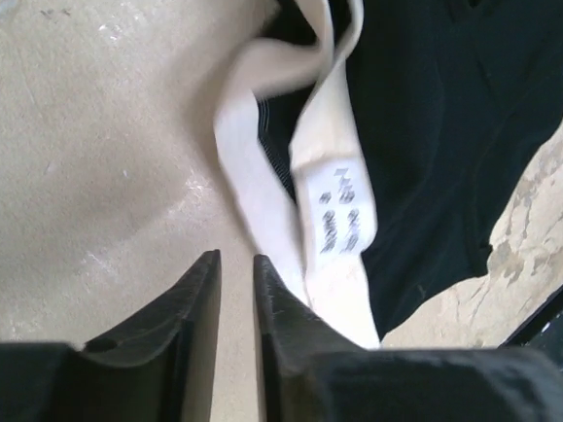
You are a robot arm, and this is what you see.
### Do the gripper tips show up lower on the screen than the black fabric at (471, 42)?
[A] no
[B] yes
B

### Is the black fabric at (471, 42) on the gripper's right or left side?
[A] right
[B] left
A

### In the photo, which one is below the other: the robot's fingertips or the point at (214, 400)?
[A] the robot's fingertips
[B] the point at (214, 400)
B

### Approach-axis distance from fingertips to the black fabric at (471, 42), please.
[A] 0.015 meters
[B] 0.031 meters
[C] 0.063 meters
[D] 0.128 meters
D

